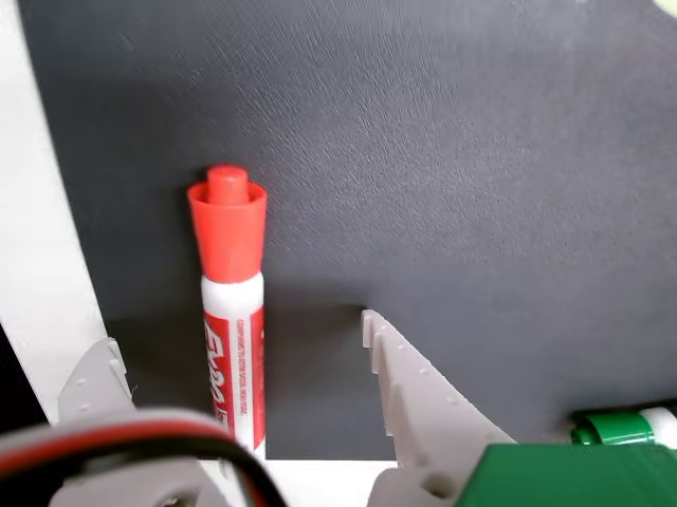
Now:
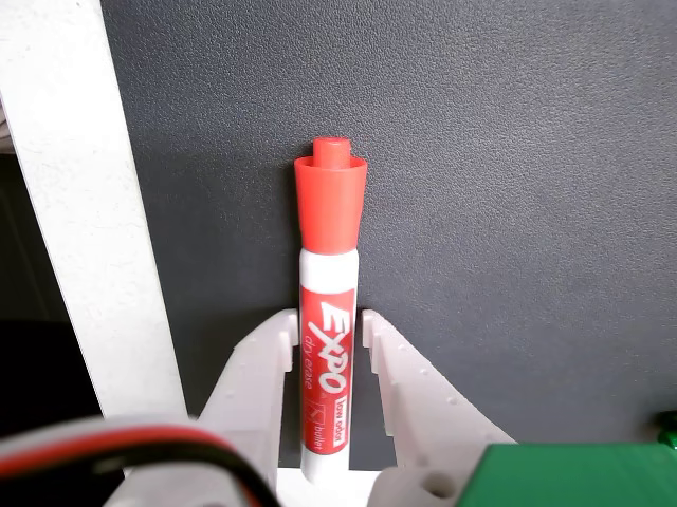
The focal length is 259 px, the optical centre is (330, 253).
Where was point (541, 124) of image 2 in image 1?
[478, 164]
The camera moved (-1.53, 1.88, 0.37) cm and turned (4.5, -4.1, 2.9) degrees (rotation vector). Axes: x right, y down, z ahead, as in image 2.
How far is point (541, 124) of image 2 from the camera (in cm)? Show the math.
In image 1: (478, 164)
Lens distortion: small
With the camera's turn undone = (478, 164) rotated by (-4.5, 4.1, -2.9) degrees = (495, 175)
Parallax in y = 175 - 124 = 51 px
Pixels from centre = 175 - 253 = -78 px
Depth = (focal length · move down - pixels from centre · move ahead) / parallax = (259 · 1.88 - (-78) · 0.37) / 51 = (486.92 - (-28.86)) / 51 = 515.78 / 51 = 10.1 cm
